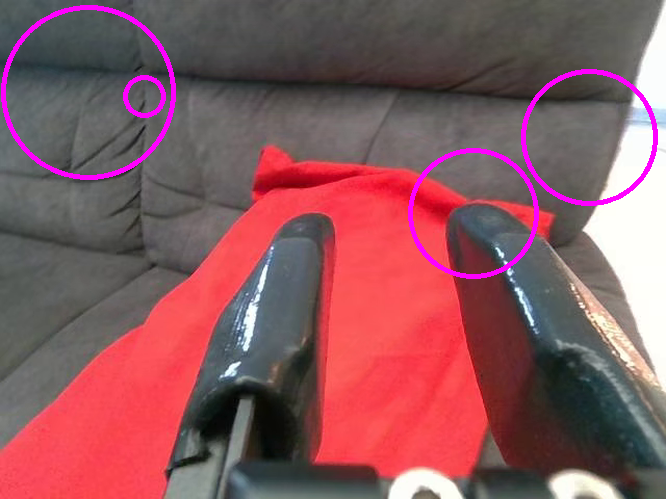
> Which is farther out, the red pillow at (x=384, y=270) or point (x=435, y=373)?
The red pillow at (x=384, y=270), it's more distant.
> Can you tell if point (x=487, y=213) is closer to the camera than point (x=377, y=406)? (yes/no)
yes
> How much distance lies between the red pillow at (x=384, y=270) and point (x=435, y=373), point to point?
The distance is about 12.0 cm.
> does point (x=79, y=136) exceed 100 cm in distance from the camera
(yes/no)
no
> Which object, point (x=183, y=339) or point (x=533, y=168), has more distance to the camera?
Probably point (x=533, y=168).
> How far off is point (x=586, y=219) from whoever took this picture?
53.1 cm from the camera.
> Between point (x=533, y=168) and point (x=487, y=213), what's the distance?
Just about 46.1 cm.
